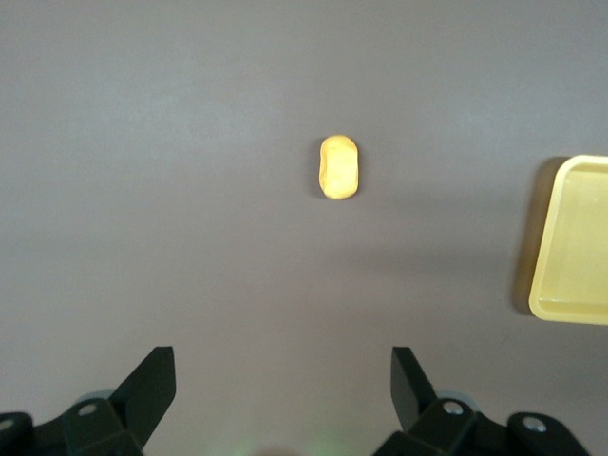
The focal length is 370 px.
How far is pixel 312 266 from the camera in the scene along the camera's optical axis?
1.974 ft

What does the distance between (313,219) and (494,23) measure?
38.6cm

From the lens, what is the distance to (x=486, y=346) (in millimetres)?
622

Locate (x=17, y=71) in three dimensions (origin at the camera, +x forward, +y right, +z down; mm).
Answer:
(549, -434, -241)

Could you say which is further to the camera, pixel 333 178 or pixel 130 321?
pixel 130 321

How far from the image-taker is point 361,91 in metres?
0.547

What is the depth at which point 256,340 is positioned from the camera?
0.630m

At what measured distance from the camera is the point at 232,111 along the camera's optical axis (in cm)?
55.4

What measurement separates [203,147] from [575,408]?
770 millimetres

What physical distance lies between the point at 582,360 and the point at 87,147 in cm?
88.5

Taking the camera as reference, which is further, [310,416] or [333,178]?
[310,416]

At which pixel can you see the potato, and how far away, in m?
(338, 167), 0.526 m

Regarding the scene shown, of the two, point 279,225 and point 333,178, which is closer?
point 333,178

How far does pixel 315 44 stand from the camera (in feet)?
1.748

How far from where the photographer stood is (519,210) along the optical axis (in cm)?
57.5

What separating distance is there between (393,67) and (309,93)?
129mm

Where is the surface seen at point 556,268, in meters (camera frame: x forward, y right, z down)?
(0.591, 0.404, 0.059)

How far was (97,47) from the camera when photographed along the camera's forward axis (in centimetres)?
53.8
